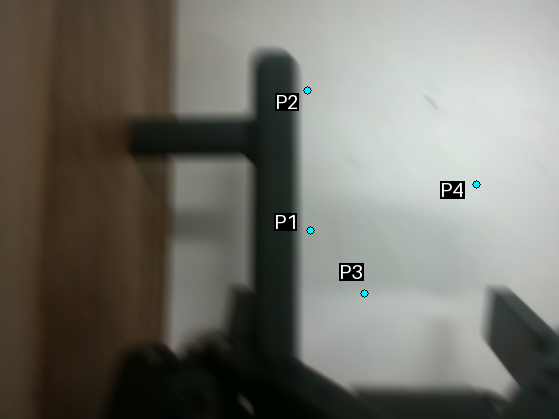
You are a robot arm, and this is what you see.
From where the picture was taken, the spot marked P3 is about 233 mm away.
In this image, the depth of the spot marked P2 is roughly 243 mm.
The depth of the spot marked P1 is 237 mm.
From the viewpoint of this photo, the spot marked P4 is 232 mm away.
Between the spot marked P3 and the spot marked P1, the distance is 36 mm.
